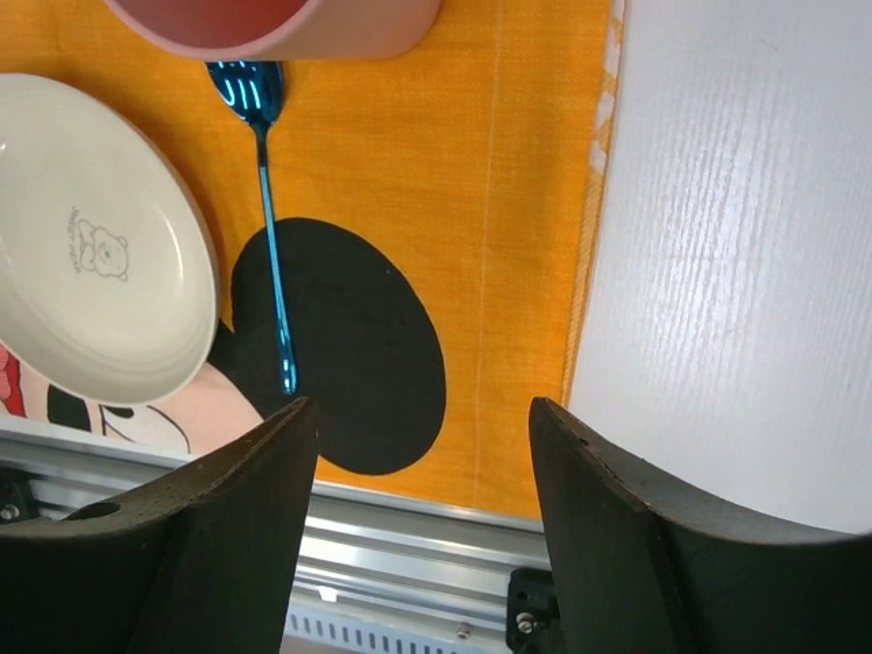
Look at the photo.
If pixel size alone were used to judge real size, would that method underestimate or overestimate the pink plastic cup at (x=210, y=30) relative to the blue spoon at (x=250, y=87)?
overestimate

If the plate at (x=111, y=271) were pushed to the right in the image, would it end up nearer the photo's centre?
yes

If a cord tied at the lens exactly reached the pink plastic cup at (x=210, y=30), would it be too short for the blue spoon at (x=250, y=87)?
yes

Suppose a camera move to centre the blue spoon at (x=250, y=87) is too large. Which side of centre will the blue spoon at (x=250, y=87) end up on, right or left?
right

